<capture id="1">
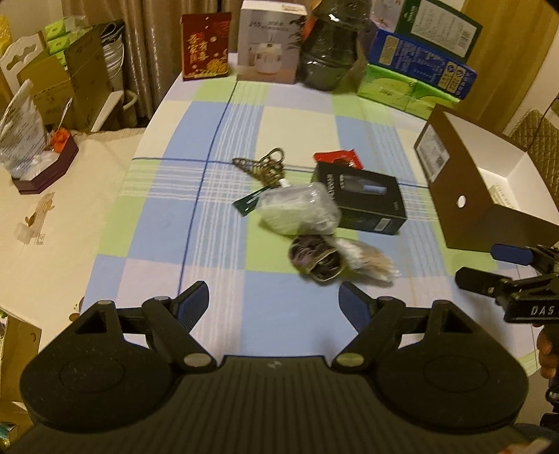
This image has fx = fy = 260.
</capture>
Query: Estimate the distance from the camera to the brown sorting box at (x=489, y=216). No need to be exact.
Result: about 27 centimeters
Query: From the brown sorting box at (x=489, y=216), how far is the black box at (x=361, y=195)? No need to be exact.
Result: about 19 centimeters
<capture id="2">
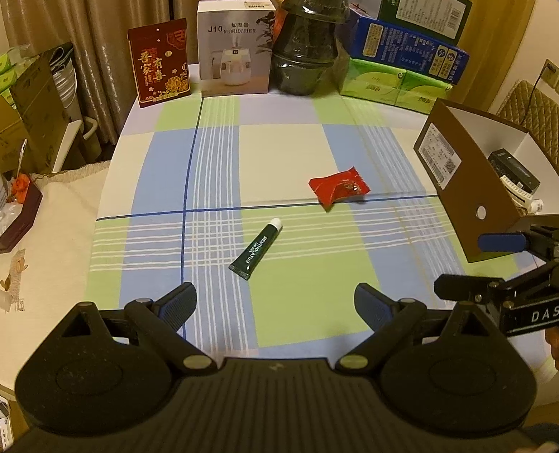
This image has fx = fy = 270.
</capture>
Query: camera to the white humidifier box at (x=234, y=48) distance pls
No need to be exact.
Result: about 39 centimeters
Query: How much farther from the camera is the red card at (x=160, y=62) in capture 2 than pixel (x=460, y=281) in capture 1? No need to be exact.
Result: 7 centimeters
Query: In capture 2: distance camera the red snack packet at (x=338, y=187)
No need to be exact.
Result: about 34 centimeters
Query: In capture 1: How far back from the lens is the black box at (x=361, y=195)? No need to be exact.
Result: about 32 centimeters
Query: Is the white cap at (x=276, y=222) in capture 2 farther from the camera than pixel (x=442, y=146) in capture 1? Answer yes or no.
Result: no
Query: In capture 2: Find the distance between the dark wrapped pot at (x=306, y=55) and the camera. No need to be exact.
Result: about 41 centimeters
